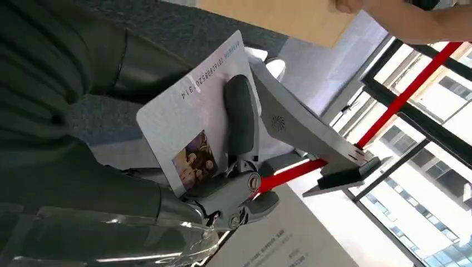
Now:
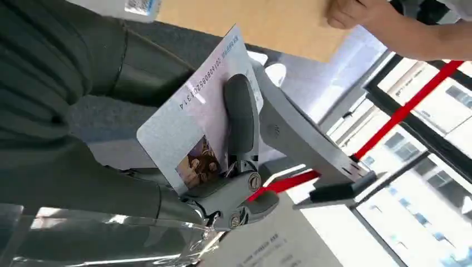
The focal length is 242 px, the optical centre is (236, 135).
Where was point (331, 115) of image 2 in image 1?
[330, 109]
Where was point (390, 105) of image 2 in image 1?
[387, 97]
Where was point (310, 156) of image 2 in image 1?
[316, 144]
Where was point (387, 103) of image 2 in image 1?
[384, 95]
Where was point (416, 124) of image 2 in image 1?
[413, 114]
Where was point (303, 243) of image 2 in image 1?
[308, 237]
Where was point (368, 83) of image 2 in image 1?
[364, 76]
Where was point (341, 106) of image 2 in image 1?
[339, 100]
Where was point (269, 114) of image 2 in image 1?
[273, 106]
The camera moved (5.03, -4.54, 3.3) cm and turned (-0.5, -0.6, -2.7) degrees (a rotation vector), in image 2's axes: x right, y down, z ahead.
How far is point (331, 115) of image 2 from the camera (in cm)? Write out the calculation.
In image 1: (330, 109)
Lens distortion: small
Corrected for the turn = (330, 109) rotated by (0.5, 0.6, 2.7) degrees = (334, 111)
Parallax in y = 111 - 115 = -4 px, too small to triangulate
Depth ≈ 329.1 cm
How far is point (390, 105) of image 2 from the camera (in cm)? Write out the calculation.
In image 1: (387, 97)
Lens distortion: small
Corrected for the turn = (387, 97) rotated by (0.5, 0.6, 2.7) degrees = (392, 102)
Parallax in y = 102 - 105 = -3 px, too small to triangulate
Depth ≈ 296.2 cm
